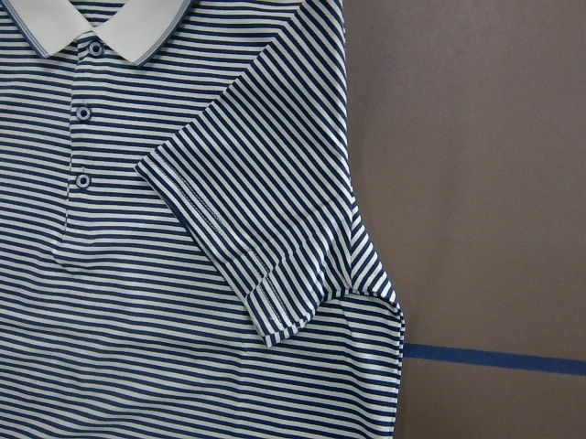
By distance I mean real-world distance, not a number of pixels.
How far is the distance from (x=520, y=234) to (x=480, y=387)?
0.347 ft

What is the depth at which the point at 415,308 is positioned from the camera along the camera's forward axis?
11.43 inches

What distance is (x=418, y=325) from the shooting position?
11.40 inches

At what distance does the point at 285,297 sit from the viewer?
286mm

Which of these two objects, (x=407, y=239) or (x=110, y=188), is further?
(x=110, y=188)

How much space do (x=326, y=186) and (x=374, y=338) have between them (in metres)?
0.108

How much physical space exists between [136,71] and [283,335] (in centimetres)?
22.0

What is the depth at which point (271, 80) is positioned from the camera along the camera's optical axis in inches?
11.67

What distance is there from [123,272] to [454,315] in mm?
237

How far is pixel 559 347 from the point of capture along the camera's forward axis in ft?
0.910

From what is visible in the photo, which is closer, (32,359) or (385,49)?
(385,49)

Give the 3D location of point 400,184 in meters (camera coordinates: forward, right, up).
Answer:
(0.293, 0.074, 0.023)

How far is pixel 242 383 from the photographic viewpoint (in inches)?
11.69

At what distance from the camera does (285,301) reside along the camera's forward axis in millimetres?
285

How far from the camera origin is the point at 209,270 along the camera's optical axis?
0.998 ft

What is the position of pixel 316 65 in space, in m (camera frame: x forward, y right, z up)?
(0.285, 0.015, 0.103)

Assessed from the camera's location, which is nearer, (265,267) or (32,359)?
(265,267)

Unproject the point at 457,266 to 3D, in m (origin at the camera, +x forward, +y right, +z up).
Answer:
(0.287, 0.111, -0.033)

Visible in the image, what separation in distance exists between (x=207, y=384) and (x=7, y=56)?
29.5cm

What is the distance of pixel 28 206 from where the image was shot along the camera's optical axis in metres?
0.320

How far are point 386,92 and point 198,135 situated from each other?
137 millimetres
